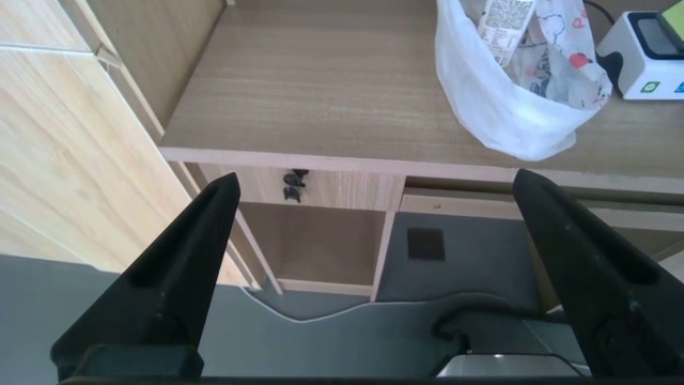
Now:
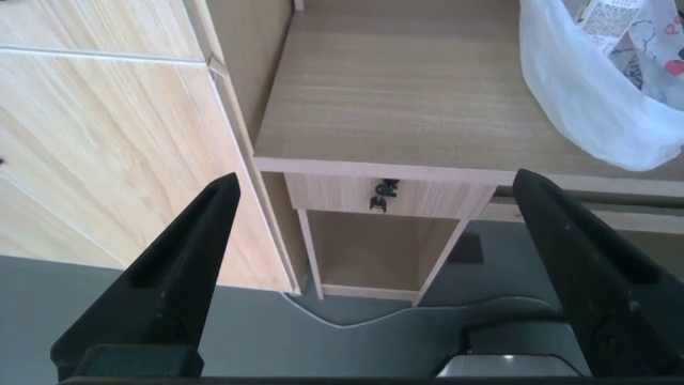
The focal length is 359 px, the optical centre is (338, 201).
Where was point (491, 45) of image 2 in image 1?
[413, 39]
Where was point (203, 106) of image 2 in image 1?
[105, 97]
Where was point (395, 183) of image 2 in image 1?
[305, 173]
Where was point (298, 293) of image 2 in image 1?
[258, 288]
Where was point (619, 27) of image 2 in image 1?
[517, 19]
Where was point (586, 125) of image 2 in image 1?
[477, 115]
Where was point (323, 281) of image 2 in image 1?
[277, 276]
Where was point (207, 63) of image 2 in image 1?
[95, 53]
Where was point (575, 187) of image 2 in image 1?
[474, 177]
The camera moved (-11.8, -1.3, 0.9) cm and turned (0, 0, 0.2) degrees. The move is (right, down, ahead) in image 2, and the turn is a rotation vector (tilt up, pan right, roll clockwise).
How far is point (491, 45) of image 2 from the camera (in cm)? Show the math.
In image 1: (413, 39)
Lens distortion: small
Corrected for the turn = (413, 39) rotated by (0, 0, -0.2) degrees = (412, 39)
Disparity in x = 412 - 491 = -79 px
Pixels from centre = 412 - 338 = 74 px
Depth = (focal length * move right - pixels from centre * move ahead) / disparity = (359 * (-11.8) - 74 * 0.9) / (-79) = (-4236.2 - 66.6) / (-79) = -4302.8 / (-79) = 54.5 cm
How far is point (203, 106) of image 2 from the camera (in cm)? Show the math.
In image 1: (105, 97)
Lens distortion: small
Corrected for the turn = (105, 97) rotated by (0, 0, -0.2) degrees = (105, 98)
Disparity in x = 105 - 203 = -98 px
Pixels from centre = 105 - 338 = -233 px
Depth = (focal length * move right - pixels from centre * move ahead) / disparity = (359 * (-11.8) - (-233) * 0.9) / (-98) = (-4236.2 - (-209.7)) / (-98) = -4026.5 / (-98) = 41.1 cm
